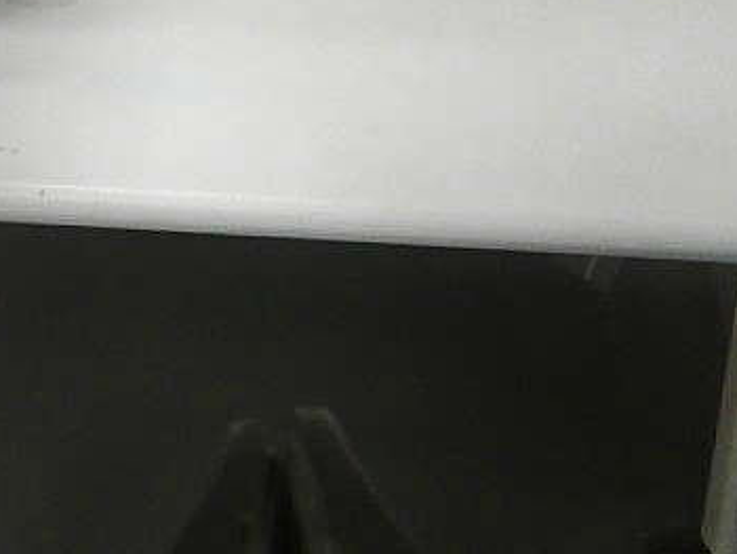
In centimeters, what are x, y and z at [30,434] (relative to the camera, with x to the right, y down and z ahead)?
(-37.0, 17.3, 112.3)

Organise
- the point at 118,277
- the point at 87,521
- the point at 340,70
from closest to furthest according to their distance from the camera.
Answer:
the point at 340,70, the point at 87,521, the point at 118,277

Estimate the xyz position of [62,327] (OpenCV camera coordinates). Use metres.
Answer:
(-0.350, 0.058, 1.165)

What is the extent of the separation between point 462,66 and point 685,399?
0.81 meters

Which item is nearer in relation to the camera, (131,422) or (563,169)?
(563,169)

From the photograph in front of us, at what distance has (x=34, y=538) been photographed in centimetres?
108.4

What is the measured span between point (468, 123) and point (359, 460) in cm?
73.9

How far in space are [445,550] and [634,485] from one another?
0.21 metres

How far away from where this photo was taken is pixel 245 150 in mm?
427

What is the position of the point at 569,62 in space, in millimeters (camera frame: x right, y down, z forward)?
(87, -94, 458)

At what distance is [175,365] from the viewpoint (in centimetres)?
115.6

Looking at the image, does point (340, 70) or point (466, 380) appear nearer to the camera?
point (340, 70)

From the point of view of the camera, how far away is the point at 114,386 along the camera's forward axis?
114.6 centimetres

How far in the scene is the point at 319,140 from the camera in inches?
17.01

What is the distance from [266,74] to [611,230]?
0.517 feet

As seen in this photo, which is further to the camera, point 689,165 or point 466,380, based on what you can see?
point 466,380

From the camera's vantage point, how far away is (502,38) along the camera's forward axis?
1.513 feet

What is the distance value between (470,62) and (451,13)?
0.090 feet

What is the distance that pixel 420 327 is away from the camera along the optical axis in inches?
46.91

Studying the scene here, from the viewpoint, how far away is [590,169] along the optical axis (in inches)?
17.15

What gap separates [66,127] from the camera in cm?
42.5

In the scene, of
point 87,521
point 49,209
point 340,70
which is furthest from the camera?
point 87,521

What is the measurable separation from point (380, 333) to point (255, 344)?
14.1 centimetres
